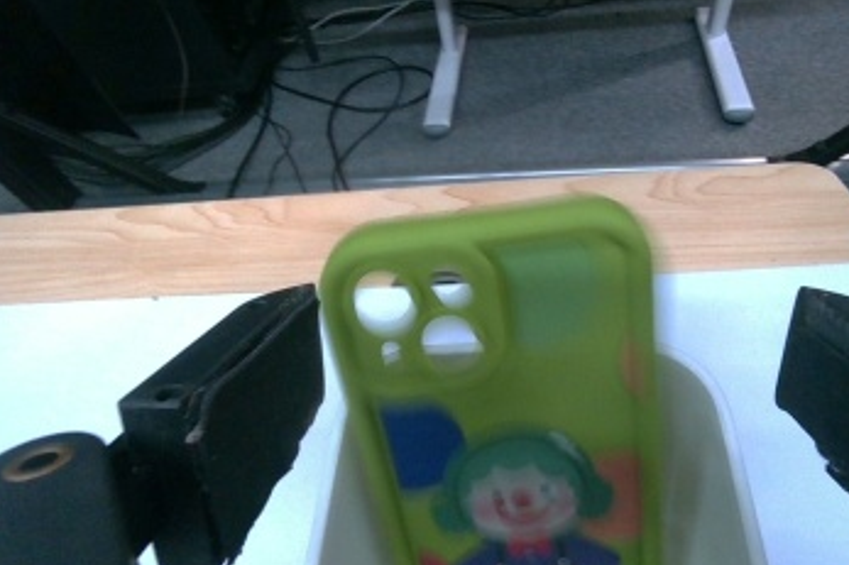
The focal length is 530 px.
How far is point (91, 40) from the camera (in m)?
1.24
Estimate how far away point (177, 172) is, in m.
1.39
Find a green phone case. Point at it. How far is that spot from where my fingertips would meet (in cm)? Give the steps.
Where the fingertips would meet: pixel (537, 313), depth ≈ 11.2 cm
Green phone case: pixel (517, 407), depth ≈ 12.2 cm
Ahead = object depth - fingertip depth = 12.2 - 11.2 = 1.0 cm
Right of the fingertips ≈ -0.4 cm
Down from the fingertips ≈ 2.2 cm
Distance = sqrt(ahead^2 + right^2 + down^2) = sqrt(1.0^2 + (-0.4)^2 + 2.2^2) = 2.4 cm
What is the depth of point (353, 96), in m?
1.53
